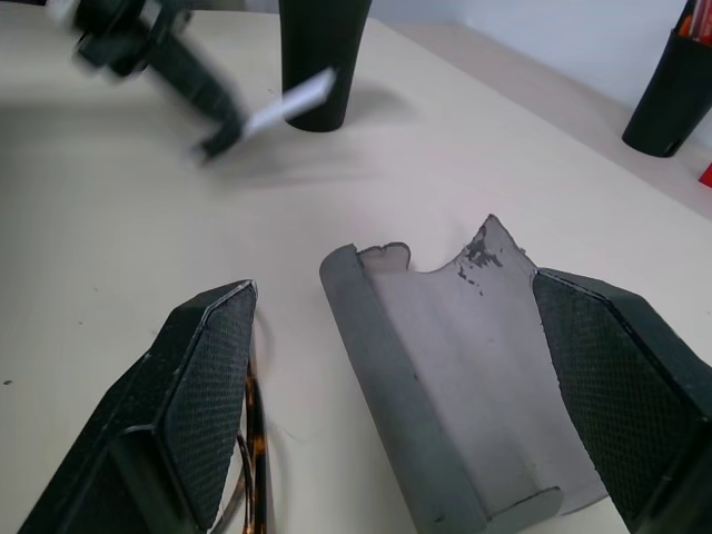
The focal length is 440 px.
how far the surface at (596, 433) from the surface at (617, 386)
0.012 metres
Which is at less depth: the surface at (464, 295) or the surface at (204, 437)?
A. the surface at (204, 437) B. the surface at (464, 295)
A. the surface at (204, 437)
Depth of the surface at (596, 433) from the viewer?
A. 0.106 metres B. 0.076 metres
B. 0.076 metres
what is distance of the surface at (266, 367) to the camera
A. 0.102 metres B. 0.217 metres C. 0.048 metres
B. 0.217 metres
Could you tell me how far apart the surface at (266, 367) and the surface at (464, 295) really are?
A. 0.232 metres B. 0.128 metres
B. 0.128 metres
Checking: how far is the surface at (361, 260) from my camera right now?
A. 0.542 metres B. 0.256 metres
B. 0.256 metres
